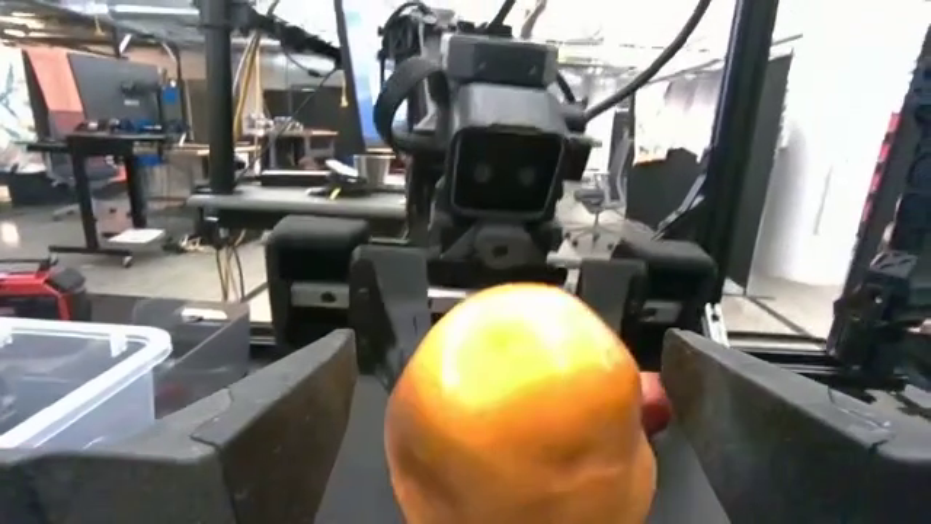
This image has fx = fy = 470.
Input: Need the vertical delta between the gripper's pointing axis and the orange fruit at (518, 446) in tool coordinates. Use centimeters.
Output: down 0.7 cm
